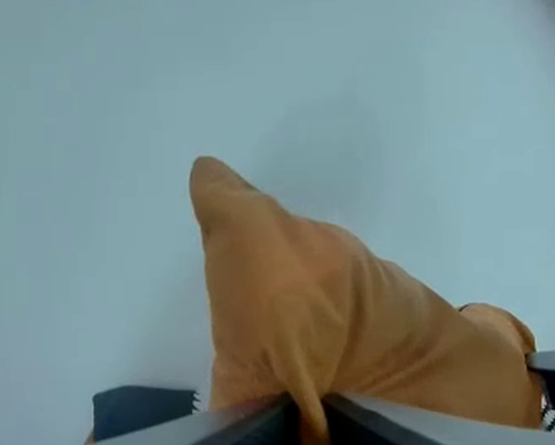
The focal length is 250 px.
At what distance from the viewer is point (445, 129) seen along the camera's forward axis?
0.577 meters

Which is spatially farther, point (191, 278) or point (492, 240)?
point (492, 240)

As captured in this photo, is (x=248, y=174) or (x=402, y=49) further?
(x=402, y=49)

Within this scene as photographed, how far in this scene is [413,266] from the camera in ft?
1.875

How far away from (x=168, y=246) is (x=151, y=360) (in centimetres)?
24.4

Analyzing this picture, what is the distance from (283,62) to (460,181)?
1.745 ft

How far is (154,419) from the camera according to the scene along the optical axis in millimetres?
391

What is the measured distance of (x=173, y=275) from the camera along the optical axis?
1.520ft

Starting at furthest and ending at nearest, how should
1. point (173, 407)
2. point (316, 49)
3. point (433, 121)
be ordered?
point (433, 121) > point (316, 49) > point (173, 407)

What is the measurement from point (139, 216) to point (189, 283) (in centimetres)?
15.6

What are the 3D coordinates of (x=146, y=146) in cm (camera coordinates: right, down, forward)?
(-23.8, -14.4, 44.6)

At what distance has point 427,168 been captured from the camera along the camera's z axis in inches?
22.37

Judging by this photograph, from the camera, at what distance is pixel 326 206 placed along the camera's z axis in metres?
0.520

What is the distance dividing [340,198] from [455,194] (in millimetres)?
351

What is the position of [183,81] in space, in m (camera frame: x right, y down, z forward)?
(-0.178, -0.269, 0.454)

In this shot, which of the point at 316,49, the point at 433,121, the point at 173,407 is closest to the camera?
the point at 173,407

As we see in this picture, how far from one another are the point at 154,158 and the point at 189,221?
0.133m

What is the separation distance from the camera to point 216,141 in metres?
0.472

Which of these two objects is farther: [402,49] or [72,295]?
[402,49]

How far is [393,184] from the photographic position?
55.0 cm

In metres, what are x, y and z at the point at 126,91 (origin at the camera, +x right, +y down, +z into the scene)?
(-0.282, -0.253, 0.433)

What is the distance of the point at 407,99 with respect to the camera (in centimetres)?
55.0

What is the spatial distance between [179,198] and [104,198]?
0.142 meters
